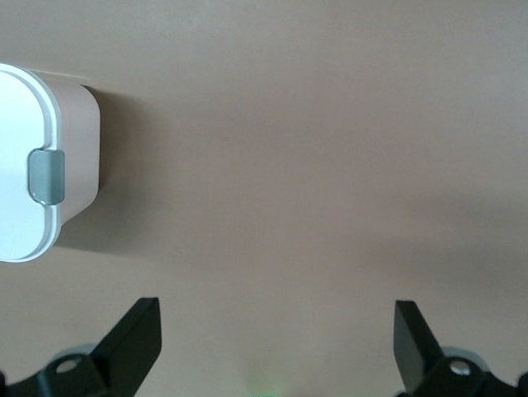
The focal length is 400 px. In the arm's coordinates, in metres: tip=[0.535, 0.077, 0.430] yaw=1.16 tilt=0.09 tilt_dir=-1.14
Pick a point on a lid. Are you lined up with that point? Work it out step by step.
Lid: pixel (21, 163)
Spot straight below the gripper: (315, 152)
Gap right in the picture ≈ -0.331 m
Gap up in the picture ≈ 0.013 m (measured parallel to the ground, though from here the point appears below the landing spot)
Picture right, in the arm's axes = (cos(yaw), sin(yaw)) = (cos(1.16), sin(1.16)) = (0.399, 0.917)
Picture up, in the arm's axes = (-sin(yaw), cos(yaw)) = (-0.917, 0.399)
Move = gap right × picture right + gap up × picture up = -0.331 × (0.399, 0.917) + 0.013 × (-0.917, 0.399) = (-0.144, -0.298) m
Target = tip + move = (0.535, 0.077) + (-0.144, -0.298) = (0.391, -0.221) m
Distance to move = √((-0.144)² + (-0.298)²) = 0.331 m
Lined up (within 0.02 m)? 0.331 ≥ 0.02, so no
